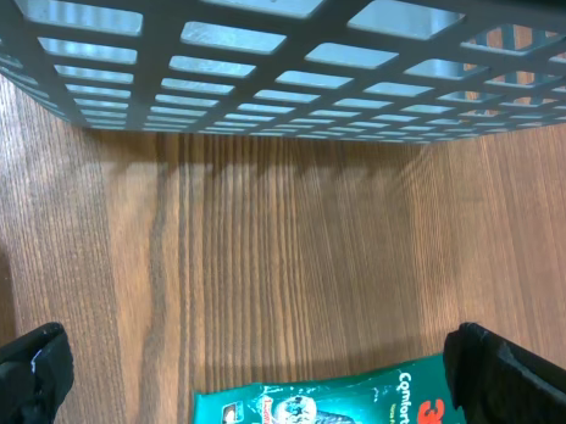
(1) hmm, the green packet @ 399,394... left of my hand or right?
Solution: Right, that's it.
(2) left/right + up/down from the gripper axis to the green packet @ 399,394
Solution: It's 120 mm right and 228 mm down in the gripper's frame.
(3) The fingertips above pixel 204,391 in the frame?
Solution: Yes.
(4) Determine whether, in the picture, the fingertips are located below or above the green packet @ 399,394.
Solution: The fingertips appear above the green packet @ 399,394 in the picture.
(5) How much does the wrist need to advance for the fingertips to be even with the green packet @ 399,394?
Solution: About 166 mm along the axis.
